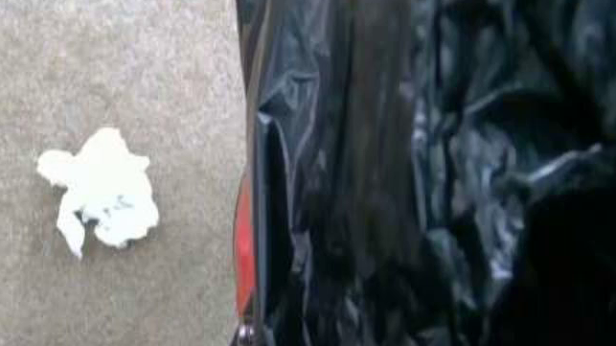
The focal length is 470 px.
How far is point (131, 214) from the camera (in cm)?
38.1
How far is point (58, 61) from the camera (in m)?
0.425
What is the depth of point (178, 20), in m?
0.505
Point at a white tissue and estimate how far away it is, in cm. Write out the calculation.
Location: (105, 181)
Endpoints: (60, 206), (146, 175)
Size in pixels = sqrt((146 - 60)^2 + (206 - 175)^2) = 91 px
True size ≈ 6.9 cm
Distance = focal length * true size / size in pixels = 470 * 6.9 / 91 = 35.6 cm
